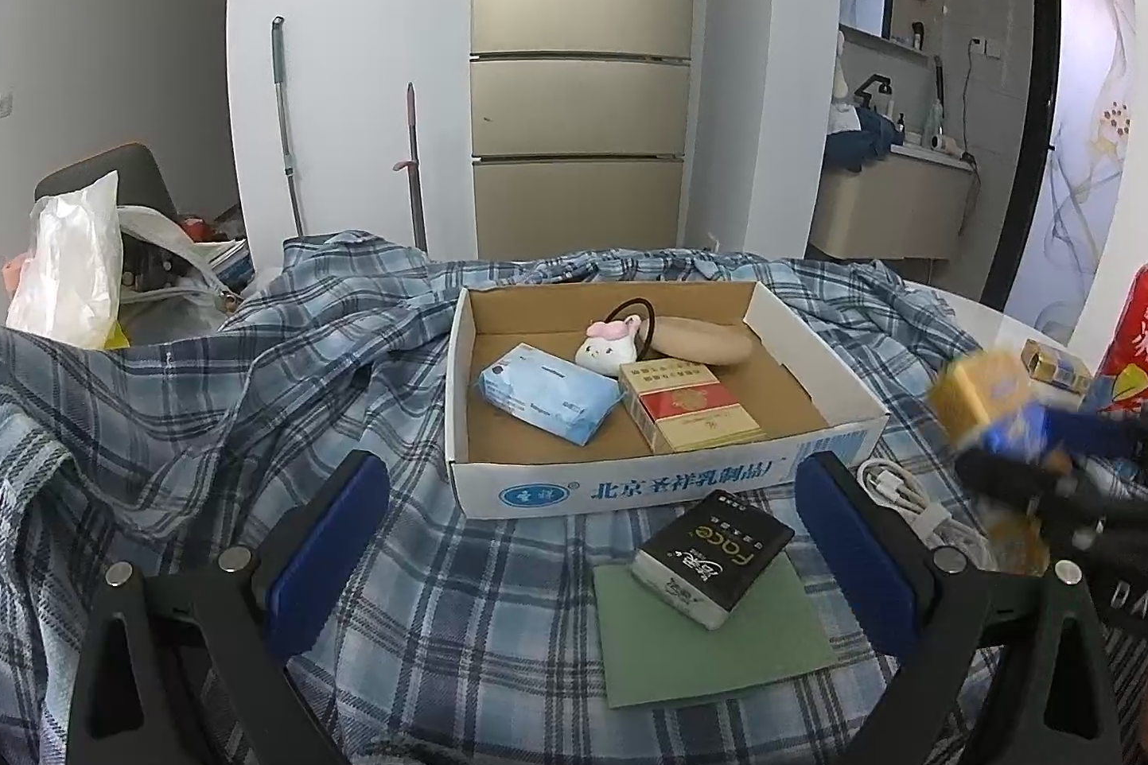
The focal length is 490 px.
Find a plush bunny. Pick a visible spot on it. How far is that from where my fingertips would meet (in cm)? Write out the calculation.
Where the fingertips would meet: pixel (592, 440), depth ≈ 13.1 cm
Plush bunny: pixel (609, 347), depth ≈ 32.0 cm
Forward = object depth − fingertip depth = 32.0 − 13.1 = 18.9 cm
Right of the fingertips ≈ 1.0 cm
Down from the fingertips ≈ -1.2 cm
Straight-line distance = √(forward² + right² + down²) = √(18.9² + 1.0² + (-1.2)²) = 19.0 cm
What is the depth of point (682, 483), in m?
0.224
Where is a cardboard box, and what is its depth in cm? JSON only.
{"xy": [507, 470], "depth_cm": 19.9}
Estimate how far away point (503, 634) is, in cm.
16.8
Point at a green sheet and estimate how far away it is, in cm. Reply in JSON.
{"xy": [657, 657], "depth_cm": 15.5}
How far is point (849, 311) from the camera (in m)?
0.422
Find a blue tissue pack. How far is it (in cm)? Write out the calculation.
Pixel: (546, 391)
Edge pixels: (533, 424), (562, 359)
Apparent size = √((562 − 533)² + (424 − 359)²) = 71 px
Physical size ≈ 4.3 cm
Depth = focal length × physical size / apparent size = 490 × 4.3 / 71 = 29.7 cm
